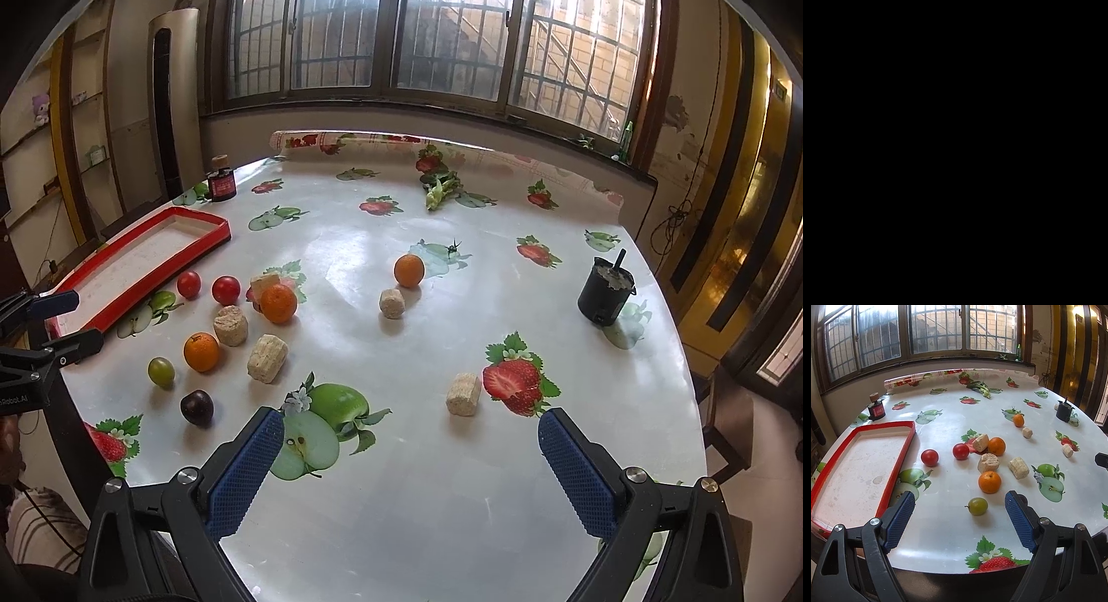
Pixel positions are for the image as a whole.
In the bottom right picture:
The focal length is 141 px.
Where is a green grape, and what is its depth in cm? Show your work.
Pixel: (978, 506)
Opposite edges: (970, 513), (985, 499)
Size in the image = √((985 - 970)² + (513 - 499)²) = 21 px
Physical size ≈ 2.8 cm
Depth = focal length × physical size / size in the image = 141 × 2.8 / 21 = 18.8 cm
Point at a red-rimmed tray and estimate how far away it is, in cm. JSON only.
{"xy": [887, 485], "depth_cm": 19.1}
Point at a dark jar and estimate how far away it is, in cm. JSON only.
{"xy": [876, 408], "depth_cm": 40.4}
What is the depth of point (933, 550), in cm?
15.2
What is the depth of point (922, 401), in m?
0.517
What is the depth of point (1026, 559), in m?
0.133
